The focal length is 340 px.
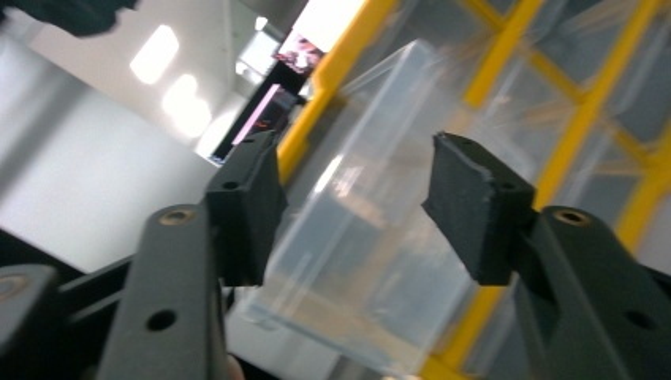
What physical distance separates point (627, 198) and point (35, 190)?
1.771 m

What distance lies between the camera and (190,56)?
3.050m

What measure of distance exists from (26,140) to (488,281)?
179.3 centimetres

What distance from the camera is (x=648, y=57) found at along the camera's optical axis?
0.291 meters

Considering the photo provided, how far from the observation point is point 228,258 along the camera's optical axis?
0.294 ft

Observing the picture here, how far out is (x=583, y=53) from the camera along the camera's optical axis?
0.931 ft

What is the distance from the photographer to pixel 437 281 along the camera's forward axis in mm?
156

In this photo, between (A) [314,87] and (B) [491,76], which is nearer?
(A) [314,87]

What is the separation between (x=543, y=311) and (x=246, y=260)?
7.1cm

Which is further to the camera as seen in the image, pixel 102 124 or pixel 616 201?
pixel 102 124

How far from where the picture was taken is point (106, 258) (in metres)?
1.378

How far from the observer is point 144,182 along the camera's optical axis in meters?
1.443

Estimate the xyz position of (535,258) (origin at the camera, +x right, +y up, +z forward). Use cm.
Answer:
(4.6, -1.6, 7.8)

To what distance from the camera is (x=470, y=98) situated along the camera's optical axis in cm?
25.6

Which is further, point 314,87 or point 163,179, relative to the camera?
point 163,179

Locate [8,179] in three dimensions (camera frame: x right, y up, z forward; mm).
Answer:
(-1264, 41, 1320)

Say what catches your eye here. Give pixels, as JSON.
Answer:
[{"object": "clear plastic drawer", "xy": [372, 255]}]

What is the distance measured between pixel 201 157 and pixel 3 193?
73.1cm
